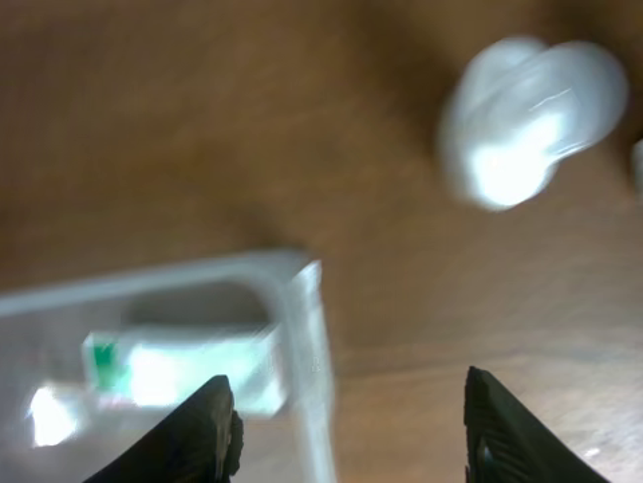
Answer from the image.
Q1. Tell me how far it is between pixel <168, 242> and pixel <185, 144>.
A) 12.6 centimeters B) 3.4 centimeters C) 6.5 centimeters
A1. C) 6.5 centimeters

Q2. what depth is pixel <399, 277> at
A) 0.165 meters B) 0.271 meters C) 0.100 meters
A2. B) 0.271 meters

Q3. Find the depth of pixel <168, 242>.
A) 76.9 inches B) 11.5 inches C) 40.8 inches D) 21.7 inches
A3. B) 11.5 inches

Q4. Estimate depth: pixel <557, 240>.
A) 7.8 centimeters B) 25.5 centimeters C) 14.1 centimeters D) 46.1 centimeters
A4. B) 25.5 centimeters

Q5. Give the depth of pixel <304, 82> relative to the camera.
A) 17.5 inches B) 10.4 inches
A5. B) 10.4 inches

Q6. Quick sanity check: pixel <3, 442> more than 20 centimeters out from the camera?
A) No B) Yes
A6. B) Yes

